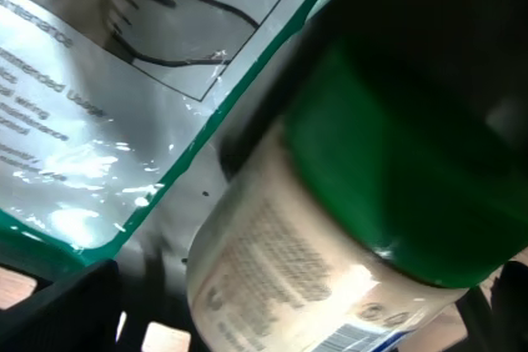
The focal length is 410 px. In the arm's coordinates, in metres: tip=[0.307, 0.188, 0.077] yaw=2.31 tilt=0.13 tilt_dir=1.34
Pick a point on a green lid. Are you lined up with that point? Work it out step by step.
Green lid: at (415, 176)
Where the gripper would land: (301, 283)
Offset right in the image ≈ 0.022 m
Offset up in the image ≈ 0.033 m
Image right, in the arm's axes = (cos(yaw), sin(yaw)) = (cos(2.31), sin(2.31)) = (-0.674, 0.739)
Image up, in the arm's axes = (-sin(yaw), cos(yaw)) = (-0.739, -0.674)
Move = offset right × image right + offset up × image up = 0.022 × (-0.674, 0.739) + 0.033 × (-0.739, -0.674) = (-0.039, -0.006) m
Target = tip + move = (0.307, 0.188) + (-0.039, -0.006) = (0.268, 0.182) m
Distance to move = √((-0.039)² + (-0.006)²) = 0.039 m
Lined up (within 0.02 m)? 0.039 ≥ 0.02, so no
